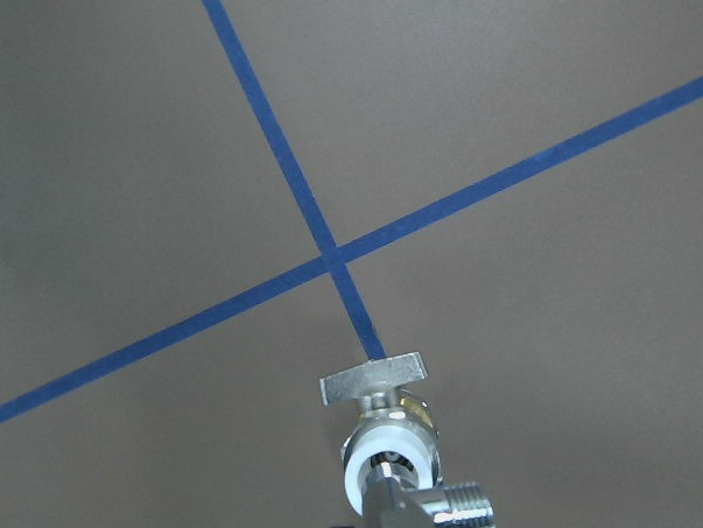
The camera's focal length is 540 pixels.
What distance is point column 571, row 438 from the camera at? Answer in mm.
Its depth is about 282 mm.

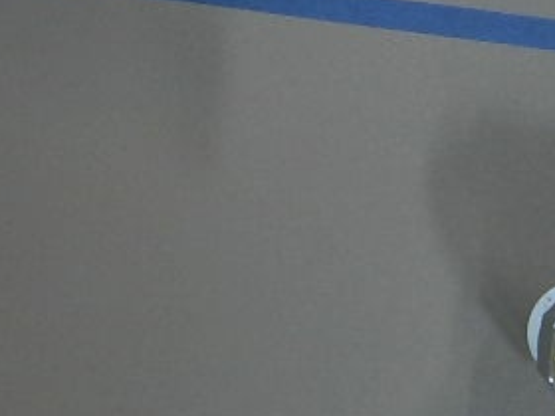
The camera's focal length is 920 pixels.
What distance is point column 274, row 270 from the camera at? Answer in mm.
Its depth is about 294 mm.

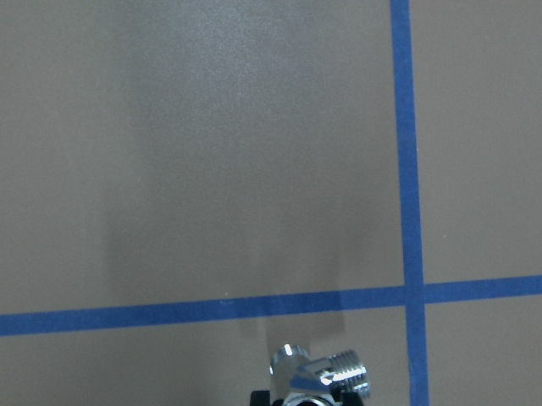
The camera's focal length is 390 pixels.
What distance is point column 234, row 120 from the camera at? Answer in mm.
Its depth is about 202 mm.

